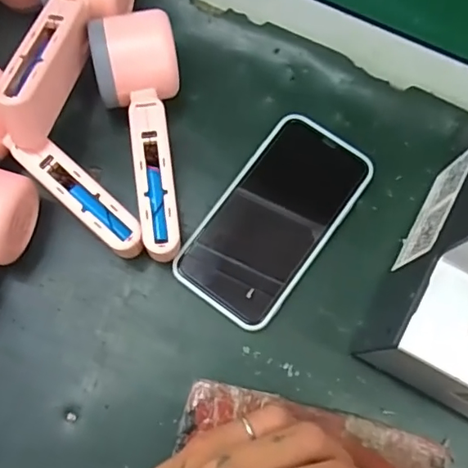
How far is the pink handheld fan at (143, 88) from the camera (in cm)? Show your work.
Edges: (125, 14), (168, 261)
Actual span: about 16.6 cm
Apparent span = sqrt((168 - 125)^2 + (261 - 14)^2) = 251 px
Focal length: about 530 px
Distance from the camera = focal length * actual span / apparent span = 530 * 16.6 / 251 = 35.1 cm
